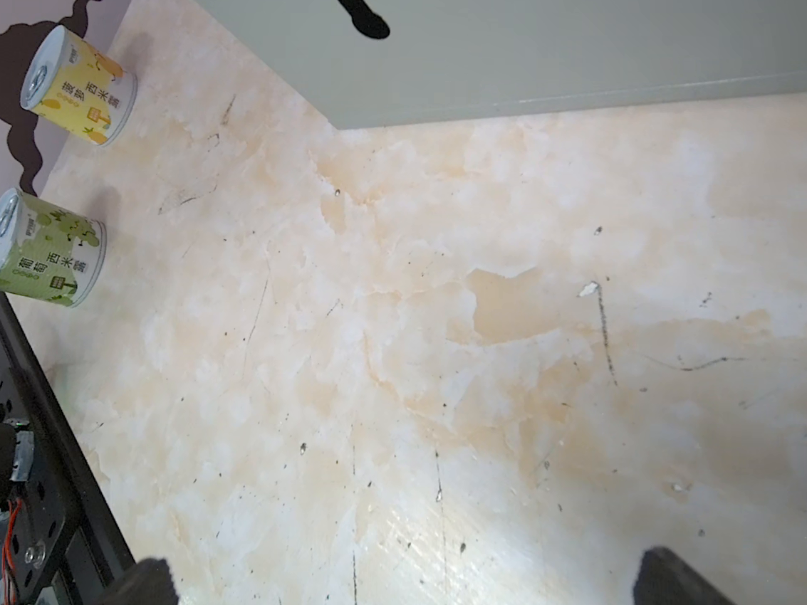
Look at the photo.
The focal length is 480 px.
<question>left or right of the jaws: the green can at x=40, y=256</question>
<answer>Left</answer>
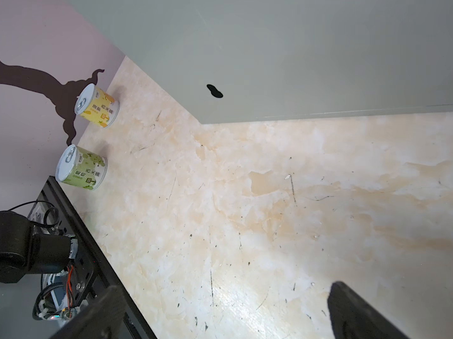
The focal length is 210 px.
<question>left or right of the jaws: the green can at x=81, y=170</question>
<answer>Left</answer>
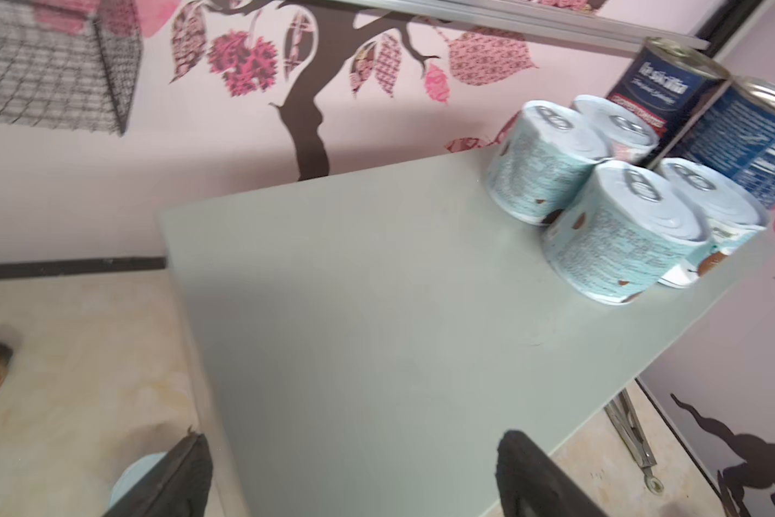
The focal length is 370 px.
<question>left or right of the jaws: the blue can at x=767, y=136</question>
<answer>Right</answer>
